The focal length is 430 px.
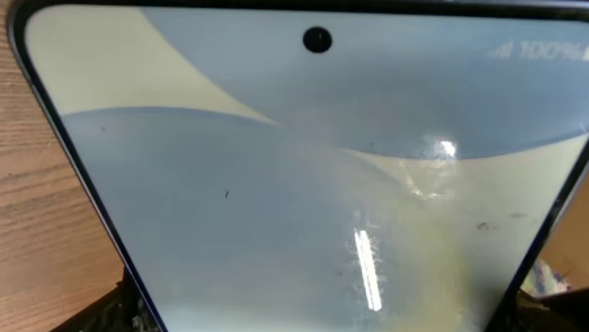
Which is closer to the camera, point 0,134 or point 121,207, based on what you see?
point 121,207

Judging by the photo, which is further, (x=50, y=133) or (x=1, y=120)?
(x=50, y=133)

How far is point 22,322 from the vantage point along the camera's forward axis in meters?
0.329

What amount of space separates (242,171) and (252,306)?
3.4 cm

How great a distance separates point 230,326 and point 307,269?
0.082 ft

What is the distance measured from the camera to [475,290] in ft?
0.265

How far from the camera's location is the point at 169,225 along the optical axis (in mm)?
75

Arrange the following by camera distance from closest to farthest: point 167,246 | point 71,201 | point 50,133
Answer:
1. point 167,246
2. point 50,133
3. point 71,201

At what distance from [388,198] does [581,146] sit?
0.096 feet

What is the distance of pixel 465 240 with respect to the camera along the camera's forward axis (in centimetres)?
7.3

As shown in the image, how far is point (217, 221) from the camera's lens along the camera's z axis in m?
0.074

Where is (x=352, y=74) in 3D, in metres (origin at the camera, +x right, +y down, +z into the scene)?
(0.008, -0.012, 0.055)

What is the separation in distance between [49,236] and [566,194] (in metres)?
0.309

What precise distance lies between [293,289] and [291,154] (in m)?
0.032

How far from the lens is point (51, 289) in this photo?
1.064 ft

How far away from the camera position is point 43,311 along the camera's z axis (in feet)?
1.098

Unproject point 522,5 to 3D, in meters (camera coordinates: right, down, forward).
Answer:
(0.027, -0.019, 0.048)

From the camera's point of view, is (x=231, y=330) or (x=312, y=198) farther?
(x=231, y=330)

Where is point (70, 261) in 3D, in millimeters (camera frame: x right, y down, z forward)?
(-159, 68, 319)

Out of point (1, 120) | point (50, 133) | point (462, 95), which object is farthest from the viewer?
point (50, 133)

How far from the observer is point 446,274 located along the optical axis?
0.079m

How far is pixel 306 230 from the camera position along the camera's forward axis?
0.245 ft

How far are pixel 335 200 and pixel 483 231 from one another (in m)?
0.026
